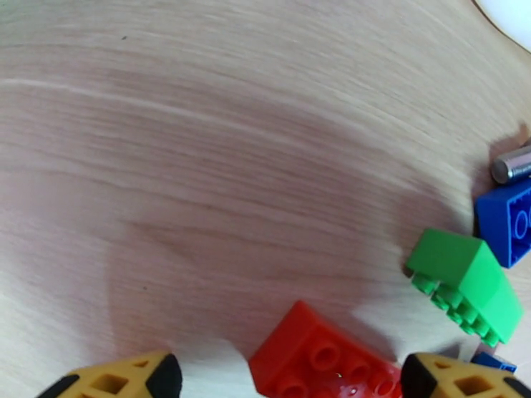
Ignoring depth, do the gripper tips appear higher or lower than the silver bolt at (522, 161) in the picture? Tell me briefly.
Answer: In the picture, the gripper tips appear lower than the silver bolt at (522, 161).
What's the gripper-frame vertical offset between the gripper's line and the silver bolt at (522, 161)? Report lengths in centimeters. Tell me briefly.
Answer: Looks like 6.1 cm up.
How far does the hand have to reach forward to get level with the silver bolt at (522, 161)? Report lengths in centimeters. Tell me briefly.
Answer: Around 5.6 cm forward.
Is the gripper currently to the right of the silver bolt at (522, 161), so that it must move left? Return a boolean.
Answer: false
